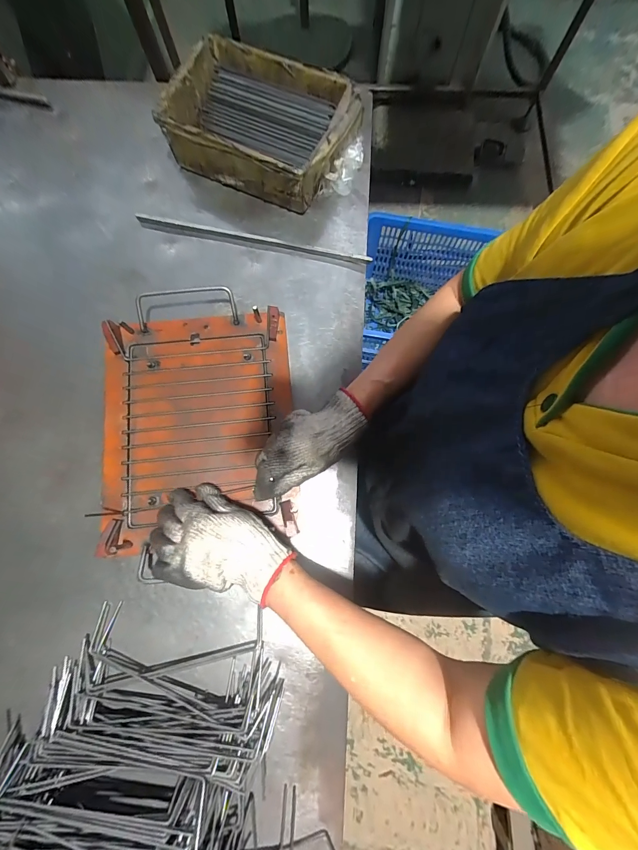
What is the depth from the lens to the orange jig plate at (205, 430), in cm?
43.0
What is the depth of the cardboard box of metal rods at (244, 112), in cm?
50.1
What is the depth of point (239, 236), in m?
0.495
